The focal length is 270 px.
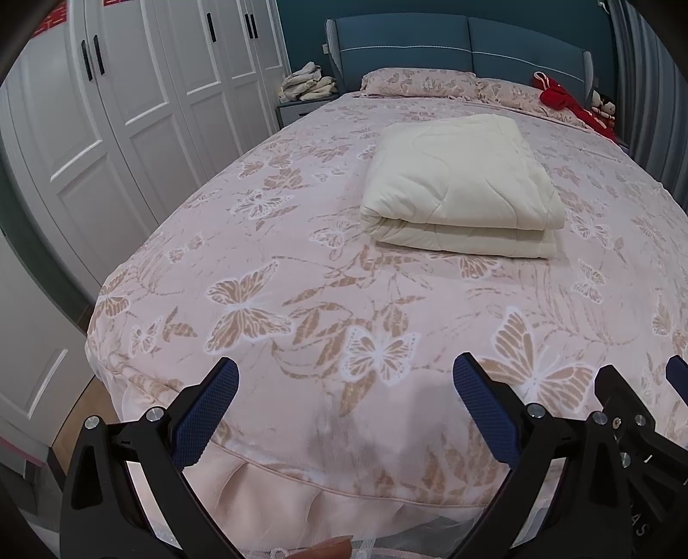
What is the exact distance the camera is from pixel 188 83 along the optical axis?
0.898 m

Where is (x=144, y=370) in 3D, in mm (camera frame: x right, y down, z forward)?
(-236, 108, 234)

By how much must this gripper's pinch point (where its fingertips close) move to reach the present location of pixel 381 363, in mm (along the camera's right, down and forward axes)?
(33, 39, 94)

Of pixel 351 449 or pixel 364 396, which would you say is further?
pixel 364 396

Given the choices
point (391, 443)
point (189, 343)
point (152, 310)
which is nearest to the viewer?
point (391, 443)

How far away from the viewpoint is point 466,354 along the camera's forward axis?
10.3 cm

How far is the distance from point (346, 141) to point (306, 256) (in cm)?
47.4

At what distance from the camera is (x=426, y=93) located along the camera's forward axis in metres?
1.129

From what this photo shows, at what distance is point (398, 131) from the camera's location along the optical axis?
1.191 ft

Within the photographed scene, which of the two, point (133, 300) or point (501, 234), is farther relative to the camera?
point (133, 300)

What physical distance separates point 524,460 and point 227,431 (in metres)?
0.226

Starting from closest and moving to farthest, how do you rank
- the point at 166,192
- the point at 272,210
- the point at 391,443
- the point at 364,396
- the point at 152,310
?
1. the point at 391,443
2. the point at 364,396
3. the point at 152,310
4. the point at 272,210
5. the point at 166,192

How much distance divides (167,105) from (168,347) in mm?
1248

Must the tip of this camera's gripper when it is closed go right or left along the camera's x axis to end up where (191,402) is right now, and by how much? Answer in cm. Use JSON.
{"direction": "left", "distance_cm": 5.2}

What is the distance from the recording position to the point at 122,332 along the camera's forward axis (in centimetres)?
27.5

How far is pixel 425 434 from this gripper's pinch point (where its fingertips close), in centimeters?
11.7

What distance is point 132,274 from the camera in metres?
0.365

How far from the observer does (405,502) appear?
0.140m

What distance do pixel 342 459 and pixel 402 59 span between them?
6.380 feet

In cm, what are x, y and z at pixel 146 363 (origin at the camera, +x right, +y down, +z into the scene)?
(-23.5, 10.1, 24.0)

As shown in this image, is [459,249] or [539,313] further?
[459,249]

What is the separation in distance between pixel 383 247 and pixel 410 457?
24.6cm

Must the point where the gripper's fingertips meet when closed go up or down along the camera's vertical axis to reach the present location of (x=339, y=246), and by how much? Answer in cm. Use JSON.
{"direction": "up", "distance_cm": 7.7}

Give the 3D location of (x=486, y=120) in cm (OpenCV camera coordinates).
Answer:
(23.0, -25.6, 32.7)

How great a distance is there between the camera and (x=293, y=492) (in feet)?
0.496

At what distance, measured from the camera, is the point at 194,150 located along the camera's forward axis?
1096 millimetres

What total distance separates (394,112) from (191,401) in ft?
3.643
